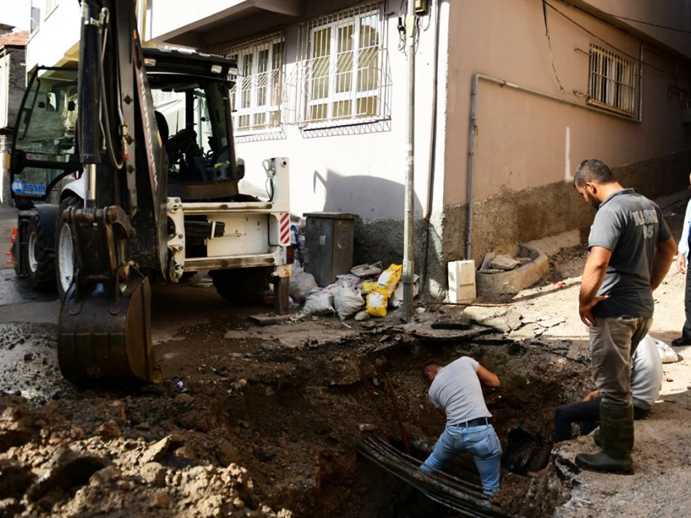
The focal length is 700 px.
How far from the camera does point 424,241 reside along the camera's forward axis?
8.31m

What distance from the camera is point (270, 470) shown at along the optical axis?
4565 mm

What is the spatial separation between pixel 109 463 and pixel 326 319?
423cm

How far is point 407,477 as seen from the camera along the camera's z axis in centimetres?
501

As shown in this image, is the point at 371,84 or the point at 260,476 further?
the point at 371,84

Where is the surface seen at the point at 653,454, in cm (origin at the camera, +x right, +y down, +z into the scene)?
(184, 117, 422)

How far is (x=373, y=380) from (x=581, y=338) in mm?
2010

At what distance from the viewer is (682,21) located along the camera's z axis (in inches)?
544

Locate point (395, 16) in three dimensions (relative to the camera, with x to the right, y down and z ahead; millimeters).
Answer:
(628, -3063, 8858)

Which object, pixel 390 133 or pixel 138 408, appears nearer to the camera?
pixel 138 408

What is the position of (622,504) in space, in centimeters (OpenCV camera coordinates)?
(143, 127, 365)

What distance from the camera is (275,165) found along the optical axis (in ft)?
24.6

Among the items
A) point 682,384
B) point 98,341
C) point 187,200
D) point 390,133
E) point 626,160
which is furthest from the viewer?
point 626,160

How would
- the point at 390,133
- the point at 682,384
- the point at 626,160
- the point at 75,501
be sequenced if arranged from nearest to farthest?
the point at 75,501 → the point at 682,384 → the point at 390,133 → the point at 626,160

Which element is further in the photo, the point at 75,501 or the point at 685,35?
the point at 685,35

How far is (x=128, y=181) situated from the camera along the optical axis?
482 centimetres

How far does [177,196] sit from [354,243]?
288 centimetres

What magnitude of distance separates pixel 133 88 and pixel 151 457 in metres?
2.63

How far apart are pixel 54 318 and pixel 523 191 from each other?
241 inches

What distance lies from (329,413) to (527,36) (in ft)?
20.4

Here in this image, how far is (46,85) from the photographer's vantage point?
7.62m

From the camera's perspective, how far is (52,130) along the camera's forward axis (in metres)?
7.75

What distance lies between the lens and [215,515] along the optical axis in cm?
346
